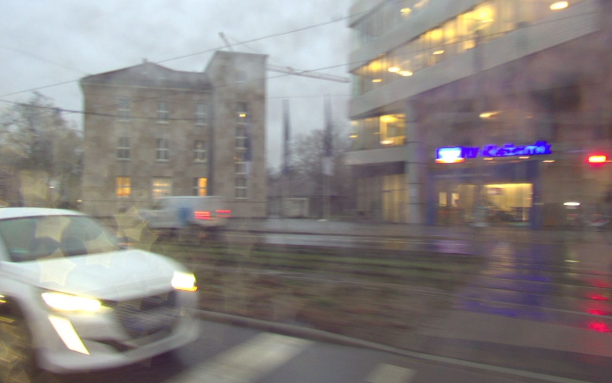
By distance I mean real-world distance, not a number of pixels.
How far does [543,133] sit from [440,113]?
6.93 metres

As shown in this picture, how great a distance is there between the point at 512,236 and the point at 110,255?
21.0 meters

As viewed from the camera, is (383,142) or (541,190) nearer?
(541,190)

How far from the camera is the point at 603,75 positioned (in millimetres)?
29279

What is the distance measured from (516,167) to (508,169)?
42 cm

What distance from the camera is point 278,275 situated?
9790 millimetres

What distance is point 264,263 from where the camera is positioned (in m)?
11.9

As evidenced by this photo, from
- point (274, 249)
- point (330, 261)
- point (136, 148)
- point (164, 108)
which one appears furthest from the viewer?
point (164, 108)

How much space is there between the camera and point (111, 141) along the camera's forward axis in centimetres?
4369

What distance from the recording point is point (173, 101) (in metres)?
45.9

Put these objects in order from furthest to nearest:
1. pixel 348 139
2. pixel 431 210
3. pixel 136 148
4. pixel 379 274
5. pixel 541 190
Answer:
pixel 348 139 > pixel 136 148 > pixel 431 210 > pixel 541 190 > pixel 379 274

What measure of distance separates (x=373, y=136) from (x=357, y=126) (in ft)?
5.55

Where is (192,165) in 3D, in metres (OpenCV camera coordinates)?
(-10.93, -2.40, 46.32)

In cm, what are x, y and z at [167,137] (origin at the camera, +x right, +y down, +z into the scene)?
(-1316, -496, 4556)

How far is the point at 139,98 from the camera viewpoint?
4470cm

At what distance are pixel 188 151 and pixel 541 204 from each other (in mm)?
29518

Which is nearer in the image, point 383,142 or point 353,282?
point 353,282

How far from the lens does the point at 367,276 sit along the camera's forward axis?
32.0ft

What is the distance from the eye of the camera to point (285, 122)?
27695 millimetres

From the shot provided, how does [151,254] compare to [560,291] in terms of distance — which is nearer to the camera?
[151,254]

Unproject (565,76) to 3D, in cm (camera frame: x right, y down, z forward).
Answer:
(1395, -609, 2922)

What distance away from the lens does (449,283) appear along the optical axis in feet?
29.9

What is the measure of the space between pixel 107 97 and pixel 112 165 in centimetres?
608
